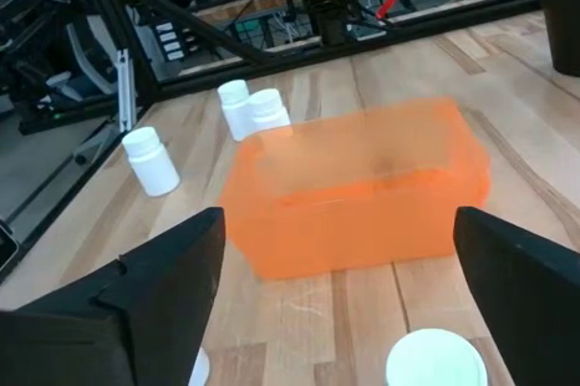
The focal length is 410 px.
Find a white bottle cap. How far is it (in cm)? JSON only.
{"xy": [433, 359], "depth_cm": 15.1}
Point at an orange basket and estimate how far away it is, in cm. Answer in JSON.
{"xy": [331, 211], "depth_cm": 25.7}
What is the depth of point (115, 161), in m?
0.57
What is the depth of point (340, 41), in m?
0.72
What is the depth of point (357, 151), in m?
0.37
